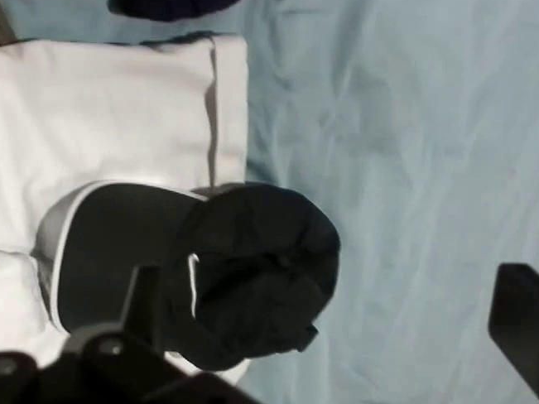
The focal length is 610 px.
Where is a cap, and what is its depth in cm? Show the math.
Pixel: (266, 259)
Edges: (185, 358), (188, 192)
Span in pixels = sqrt((188 - 185)^2 + (358 - 192)^2) = 166 px
Actual span: about 12.4 cm
Distance = focal length * actual span / span in pixels = 610 * 12.4 / 166 = 45.6 cm
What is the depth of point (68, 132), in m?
0.399
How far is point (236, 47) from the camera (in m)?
0.444
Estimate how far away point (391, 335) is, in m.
0.694
